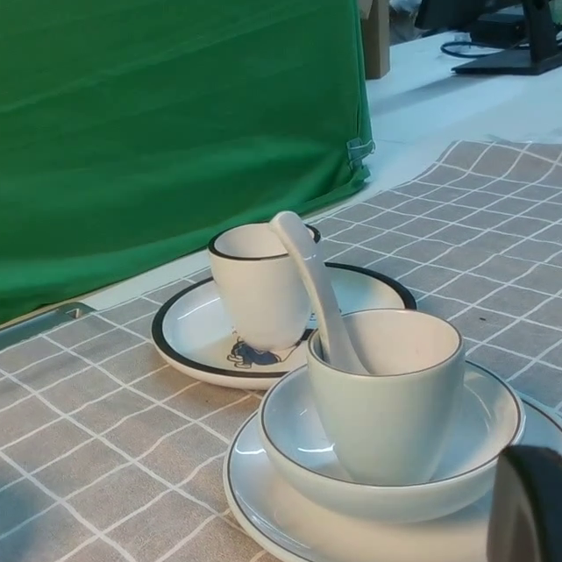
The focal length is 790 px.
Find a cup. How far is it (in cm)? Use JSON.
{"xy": [388, 409], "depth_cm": 34.9}
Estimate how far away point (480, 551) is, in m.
0.350
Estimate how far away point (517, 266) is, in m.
0.656
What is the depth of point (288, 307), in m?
0.526
